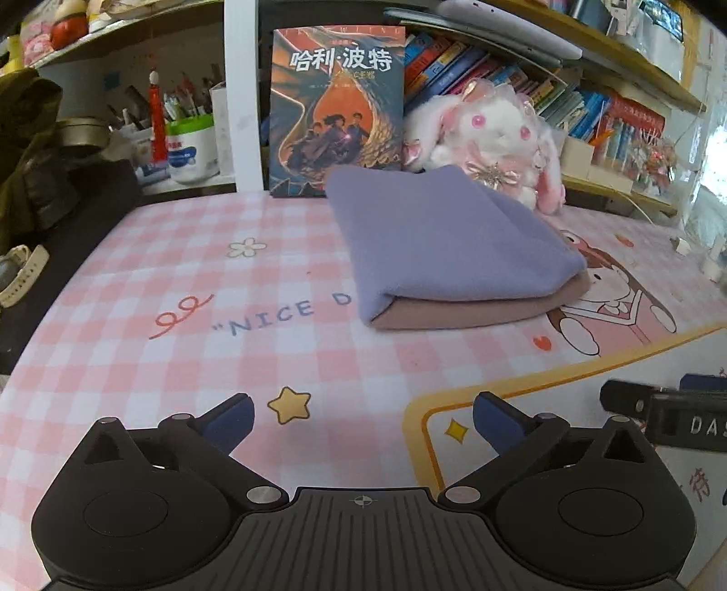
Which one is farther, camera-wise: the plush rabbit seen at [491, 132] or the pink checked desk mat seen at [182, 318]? The plush rabbit.
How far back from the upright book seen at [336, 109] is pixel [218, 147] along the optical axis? 3.6 inches.
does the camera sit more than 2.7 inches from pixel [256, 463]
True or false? True.
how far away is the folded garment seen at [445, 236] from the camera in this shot 9.6 inches.
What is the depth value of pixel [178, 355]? 8.2 inches.
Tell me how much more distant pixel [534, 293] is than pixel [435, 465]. 2.2 inches.
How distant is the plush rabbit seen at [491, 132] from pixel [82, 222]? 19.8 inches.
